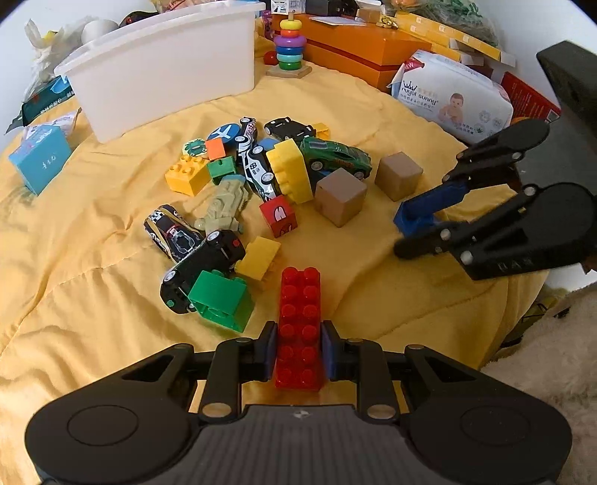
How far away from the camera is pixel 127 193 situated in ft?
0.755

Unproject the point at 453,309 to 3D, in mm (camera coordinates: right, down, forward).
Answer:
(111, 32, 175)

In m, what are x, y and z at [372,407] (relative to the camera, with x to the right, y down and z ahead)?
(0.019, 0.036, 0.062)

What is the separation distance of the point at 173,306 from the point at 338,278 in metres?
0.113

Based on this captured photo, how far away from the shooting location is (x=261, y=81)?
0.368m

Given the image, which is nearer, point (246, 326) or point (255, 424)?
point (255, 424)

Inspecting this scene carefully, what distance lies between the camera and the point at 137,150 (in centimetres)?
26.9

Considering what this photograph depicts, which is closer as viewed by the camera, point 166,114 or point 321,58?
point 166,114

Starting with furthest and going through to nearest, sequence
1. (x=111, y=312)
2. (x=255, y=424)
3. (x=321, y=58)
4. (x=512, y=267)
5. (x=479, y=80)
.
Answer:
1. (x=321, y=58)
2. (x=479, y=80)
3. (x=111, y=312)
4. (x=512, y=267)
5. (x=255, y=424)

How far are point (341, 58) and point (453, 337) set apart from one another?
0.449 meters

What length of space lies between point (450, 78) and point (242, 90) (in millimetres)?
290

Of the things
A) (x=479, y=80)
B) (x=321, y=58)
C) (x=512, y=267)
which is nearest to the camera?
(x=512, y=267)

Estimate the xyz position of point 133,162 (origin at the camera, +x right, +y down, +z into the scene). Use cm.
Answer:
(-18.4, -11.5, 25.6)

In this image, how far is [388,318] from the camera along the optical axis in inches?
6.87

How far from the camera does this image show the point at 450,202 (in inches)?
7.47

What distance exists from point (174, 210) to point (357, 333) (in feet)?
0.555

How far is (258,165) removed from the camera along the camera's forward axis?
0.219m

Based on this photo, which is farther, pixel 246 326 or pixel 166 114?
pixel 166 114

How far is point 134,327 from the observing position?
6.38 inches

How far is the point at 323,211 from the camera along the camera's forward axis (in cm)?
21.8

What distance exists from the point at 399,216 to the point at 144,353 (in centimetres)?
21.2

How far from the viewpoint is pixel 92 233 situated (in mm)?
202

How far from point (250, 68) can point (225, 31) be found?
76mm
